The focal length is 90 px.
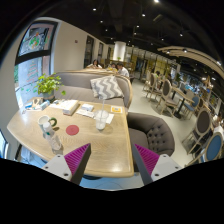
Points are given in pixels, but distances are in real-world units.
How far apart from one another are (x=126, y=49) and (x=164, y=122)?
5.973 metres

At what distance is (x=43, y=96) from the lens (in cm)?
66.4

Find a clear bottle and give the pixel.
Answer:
(56, 144)

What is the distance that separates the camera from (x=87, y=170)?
31.9 cm

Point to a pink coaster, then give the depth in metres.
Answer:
(72, 129), 0.508 metres

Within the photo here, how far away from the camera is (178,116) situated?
2.299 m

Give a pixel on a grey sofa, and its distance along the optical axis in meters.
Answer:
[150,128], 0.885 meters

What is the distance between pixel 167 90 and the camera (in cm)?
192.5

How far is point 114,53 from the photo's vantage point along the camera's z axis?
4.356 metres

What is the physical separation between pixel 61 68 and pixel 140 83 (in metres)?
4.485

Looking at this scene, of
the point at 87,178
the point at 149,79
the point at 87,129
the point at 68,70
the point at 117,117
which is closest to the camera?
the point at 87,129

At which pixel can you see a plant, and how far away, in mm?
[46, 85], 599 mm

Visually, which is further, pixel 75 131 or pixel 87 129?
pixel 87 129

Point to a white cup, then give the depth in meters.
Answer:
(100, 121), 0.507 meters

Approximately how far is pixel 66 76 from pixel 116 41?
436.2cm

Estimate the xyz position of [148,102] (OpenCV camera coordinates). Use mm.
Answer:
(1245, -317, 2812)

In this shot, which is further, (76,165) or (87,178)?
(87,178)

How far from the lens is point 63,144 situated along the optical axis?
1.330ft

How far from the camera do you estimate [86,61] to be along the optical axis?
370.0 centimetres

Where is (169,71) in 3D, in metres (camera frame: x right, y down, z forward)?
(4.364, -3.062, 5.038)

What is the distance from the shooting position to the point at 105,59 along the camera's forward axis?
14.203ft

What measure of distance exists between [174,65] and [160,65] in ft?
4.102

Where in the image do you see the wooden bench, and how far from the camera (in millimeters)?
(73, 84), 1612 millimeters
